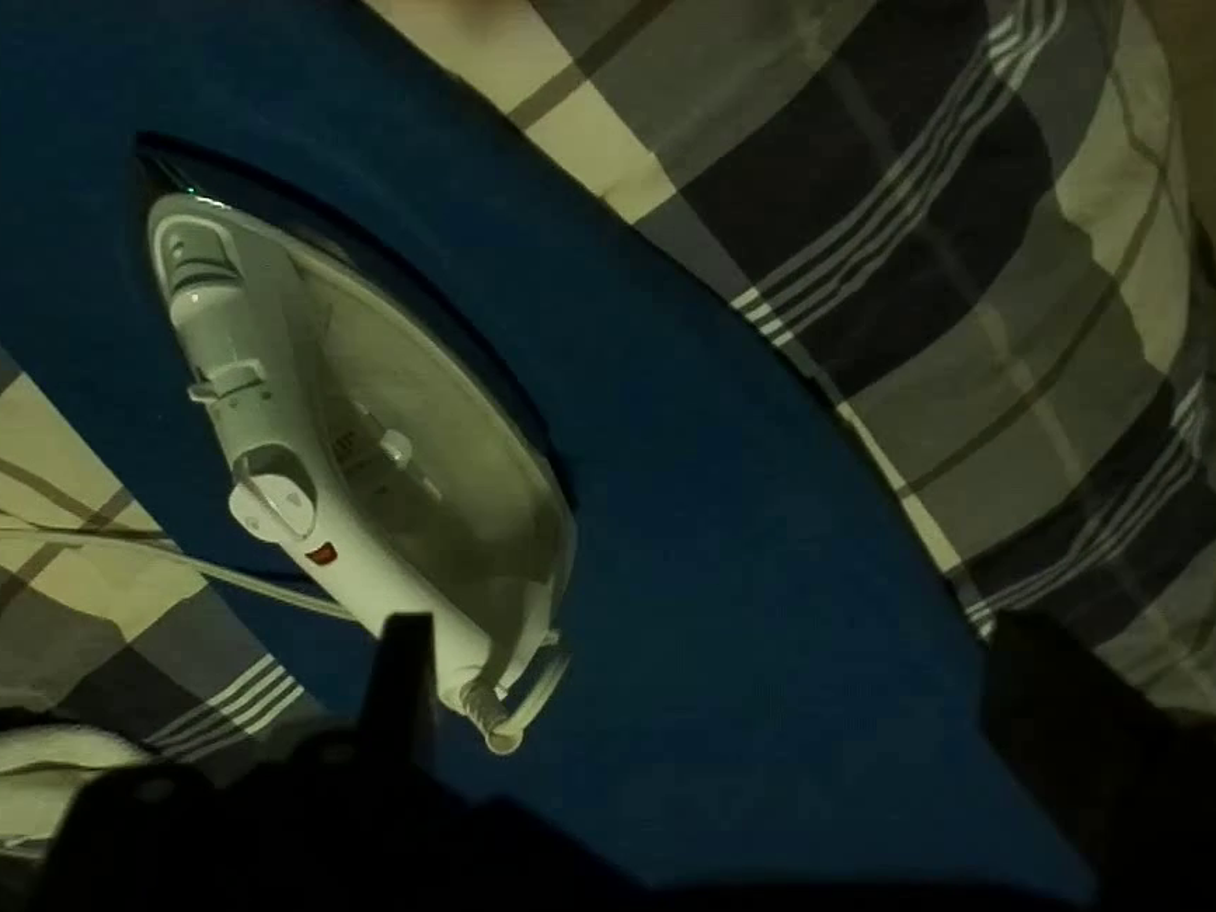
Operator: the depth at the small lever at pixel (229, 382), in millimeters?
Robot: approximately 367 mm
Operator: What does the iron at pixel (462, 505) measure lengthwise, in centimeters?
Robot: approximately 22.6 cm
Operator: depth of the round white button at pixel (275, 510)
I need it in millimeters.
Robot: approximately 358 mm
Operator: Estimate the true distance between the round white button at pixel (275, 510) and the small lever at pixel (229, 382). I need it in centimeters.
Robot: approximately 5.0 cm
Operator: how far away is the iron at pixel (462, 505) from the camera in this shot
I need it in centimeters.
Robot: approximately 46.0 cm
